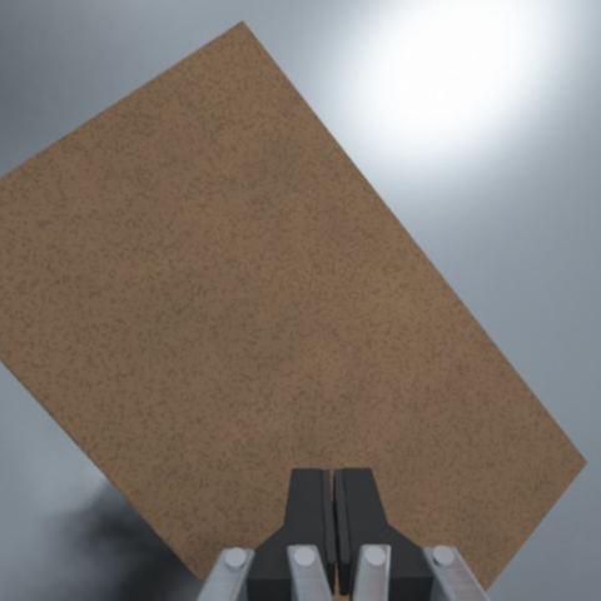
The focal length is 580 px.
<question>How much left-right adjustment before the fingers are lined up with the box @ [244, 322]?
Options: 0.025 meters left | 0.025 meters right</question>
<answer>0.025 meters left</answer>
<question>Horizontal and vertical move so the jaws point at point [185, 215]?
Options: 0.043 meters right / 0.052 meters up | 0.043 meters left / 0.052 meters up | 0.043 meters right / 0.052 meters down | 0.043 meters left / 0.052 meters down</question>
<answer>0.043 meters left / 0.052 meters up</answer>
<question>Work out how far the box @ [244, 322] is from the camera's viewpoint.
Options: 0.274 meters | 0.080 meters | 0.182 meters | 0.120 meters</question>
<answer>0.182 meters</answer>
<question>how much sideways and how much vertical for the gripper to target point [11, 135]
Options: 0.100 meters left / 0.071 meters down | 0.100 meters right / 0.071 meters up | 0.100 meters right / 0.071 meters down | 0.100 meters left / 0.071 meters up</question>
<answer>0.100 meters left / 0.071 meters up</answer>
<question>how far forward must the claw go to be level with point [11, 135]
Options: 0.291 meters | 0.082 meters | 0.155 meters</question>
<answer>0.082 meters</answer>
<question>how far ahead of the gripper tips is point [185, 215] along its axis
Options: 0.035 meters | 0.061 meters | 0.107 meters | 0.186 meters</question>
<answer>0.061 meters</answer>
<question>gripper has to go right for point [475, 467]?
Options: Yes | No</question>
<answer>Yes</answer>
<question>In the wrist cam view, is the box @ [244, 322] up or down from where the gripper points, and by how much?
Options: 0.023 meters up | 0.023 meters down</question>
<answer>0.023 meters up</answer>
